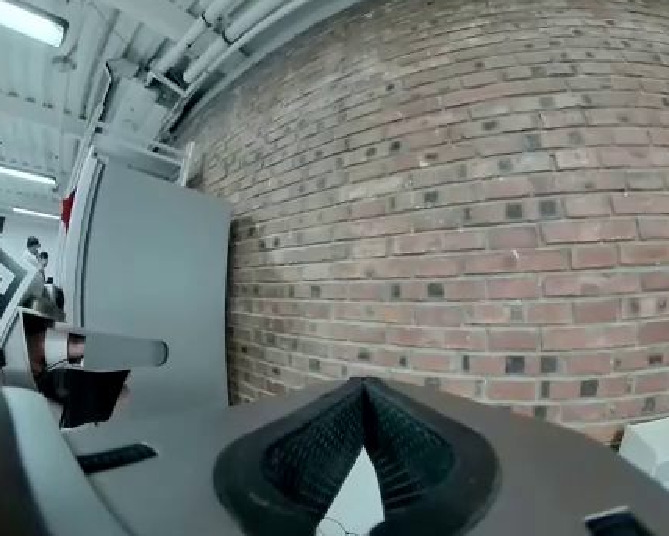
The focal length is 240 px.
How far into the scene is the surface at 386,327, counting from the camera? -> 23.3 inches
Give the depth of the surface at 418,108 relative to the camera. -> 23.0 inches
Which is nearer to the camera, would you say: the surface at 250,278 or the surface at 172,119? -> The surface at 250,278
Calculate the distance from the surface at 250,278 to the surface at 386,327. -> 22.6 inches
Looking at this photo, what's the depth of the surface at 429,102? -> 22.2 inches
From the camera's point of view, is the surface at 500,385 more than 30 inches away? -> No
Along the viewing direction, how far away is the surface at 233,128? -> 45.3 inches
